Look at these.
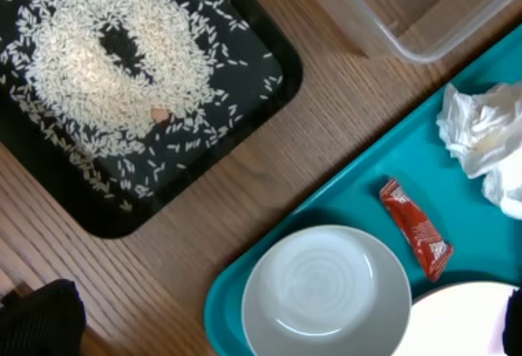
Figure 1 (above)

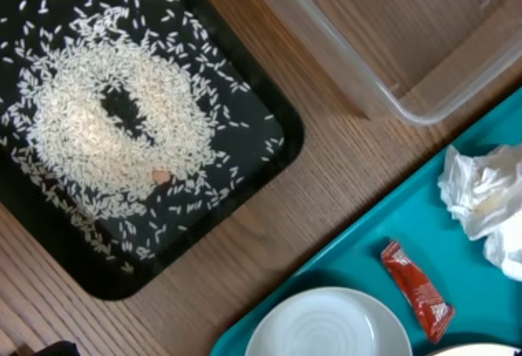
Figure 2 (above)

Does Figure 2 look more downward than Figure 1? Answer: no
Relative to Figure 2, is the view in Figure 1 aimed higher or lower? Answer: lower
